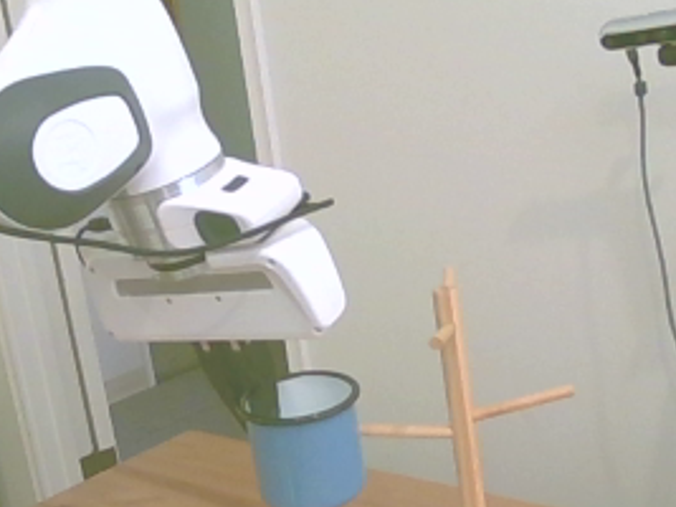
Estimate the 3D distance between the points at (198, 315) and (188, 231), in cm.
8.5
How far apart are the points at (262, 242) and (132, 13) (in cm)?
15.6
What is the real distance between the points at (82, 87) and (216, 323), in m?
0.20
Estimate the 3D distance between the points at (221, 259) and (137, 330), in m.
0.12
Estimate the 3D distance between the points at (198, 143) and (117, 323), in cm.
17.7
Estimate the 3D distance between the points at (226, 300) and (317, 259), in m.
0.08
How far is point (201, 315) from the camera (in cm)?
70.5
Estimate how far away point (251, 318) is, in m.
0.68
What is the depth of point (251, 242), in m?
0.64
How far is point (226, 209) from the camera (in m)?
0.62
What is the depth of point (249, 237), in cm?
62.6
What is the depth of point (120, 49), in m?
0.59
